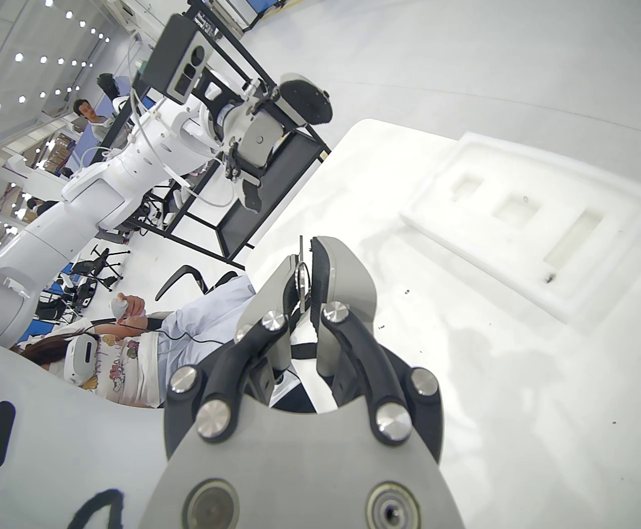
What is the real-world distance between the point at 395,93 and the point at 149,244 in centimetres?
380.6

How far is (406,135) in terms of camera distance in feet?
1.926

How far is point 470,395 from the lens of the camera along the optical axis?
0.332m

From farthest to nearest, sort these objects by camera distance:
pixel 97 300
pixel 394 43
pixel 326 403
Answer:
pixel 97 300, pixel 394 43, pixel 326 403

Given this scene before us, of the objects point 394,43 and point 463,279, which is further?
point 394,43

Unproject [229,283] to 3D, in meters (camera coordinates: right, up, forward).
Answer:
(-0.329, -0.119, 0.932)

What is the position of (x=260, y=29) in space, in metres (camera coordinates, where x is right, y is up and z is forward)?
(-1.080, 4.587, 4.659)

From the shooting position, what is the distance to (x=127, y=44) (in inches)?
174.40

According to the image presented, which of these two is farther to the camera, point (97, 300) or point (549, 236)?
point (97, 300)

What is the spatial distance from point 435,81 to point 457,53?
9.49 inches

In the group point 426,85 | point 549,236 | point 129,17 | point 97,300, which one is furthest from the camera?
point 129,17

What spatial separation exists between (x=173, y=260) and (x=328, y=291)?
318.9 cm

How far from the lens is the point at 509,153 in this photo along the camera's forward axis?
0.390m

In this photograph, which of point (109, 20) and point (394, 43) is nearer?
point (394, 43)

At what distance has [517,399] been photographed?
0.299 meters

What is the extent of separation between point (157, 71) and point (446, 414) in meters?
0.545

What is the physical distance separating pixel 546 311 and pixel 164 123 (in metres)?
0.613

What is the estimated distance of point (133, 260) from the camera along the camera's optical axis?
12.462ft

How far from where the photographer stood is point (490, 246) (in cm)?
36.2

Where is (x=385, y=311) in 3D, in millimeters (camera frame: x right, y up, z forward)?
(140, -112, 459)

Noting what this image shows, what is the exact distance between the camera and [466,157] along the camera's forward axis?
43.8cm

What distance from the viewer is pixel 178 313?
94.6 cm

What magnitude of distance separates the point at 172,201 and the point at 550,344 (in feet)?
4.837
